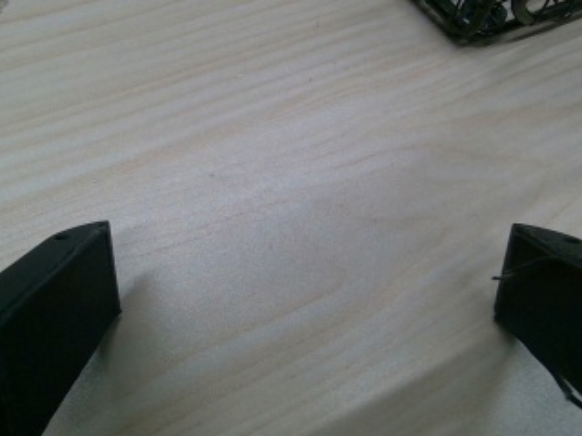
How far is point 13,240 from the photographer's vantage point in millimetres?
104

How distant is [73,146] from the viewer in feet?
0.390

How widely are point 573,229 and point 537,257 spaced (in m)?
0.050

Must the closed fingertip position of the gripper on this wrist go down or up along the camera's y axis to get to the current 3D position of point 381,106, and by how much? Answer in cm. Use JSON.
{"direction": "up", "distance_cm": 4.4}

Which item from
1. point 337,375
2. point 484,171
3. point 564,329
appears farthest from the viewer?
point 484,171

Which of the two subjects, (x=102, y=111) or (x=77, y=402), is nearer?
(x=77, y=402)

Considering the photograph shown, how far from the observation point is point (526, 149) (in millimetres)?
124

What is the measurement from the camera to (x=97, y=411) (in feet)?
0.286

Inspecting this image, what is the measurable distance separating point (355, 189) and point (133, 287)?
0.219 ft

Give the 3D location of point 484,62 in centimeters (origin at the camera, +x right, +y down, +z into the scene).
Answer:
(6.7, -5.4, 14.0)

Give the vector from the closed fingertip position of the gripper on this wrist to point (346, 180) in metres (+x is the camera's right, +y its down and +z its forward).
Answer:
(0.012, -0.018, 0.003)

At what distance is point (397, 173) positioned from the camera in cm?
11.8

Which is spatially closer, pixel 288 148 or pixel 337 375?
pixel 337 375

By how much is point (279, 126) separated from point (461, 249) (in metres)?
0.064

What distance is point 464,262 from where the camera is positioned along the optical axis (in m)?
0.107

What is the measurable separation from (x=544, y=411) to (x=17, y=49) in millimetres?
193

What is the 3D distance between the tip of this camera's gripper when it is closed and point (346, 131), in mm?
39

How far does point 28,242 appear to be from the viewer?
0.104 metres

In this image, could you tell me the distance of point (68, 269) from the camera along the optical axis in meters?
0.068

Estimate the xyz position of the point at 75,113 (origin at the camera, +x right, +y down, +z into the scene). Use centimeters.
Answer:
(-7.0, -3.4, 12.4)

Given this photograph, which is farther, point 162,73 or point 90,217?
point 162,73

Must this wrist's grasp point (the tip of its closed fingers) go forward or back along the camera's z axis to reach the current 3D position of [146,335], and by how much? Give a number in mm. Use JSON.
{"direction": "back", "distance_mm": 19}

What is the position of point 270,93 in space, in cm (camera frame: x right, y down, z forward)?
(-0.7, -4.1, 13.1)

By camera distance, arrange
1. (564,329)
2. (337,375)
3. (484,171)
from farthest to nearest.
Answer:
(484,171)
(337,375)
(564,329)

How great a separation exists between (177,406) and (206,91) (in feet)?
0.311

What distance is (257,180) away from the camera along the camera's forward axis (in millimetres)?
116

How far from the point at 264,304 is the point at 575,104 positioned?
120 mm
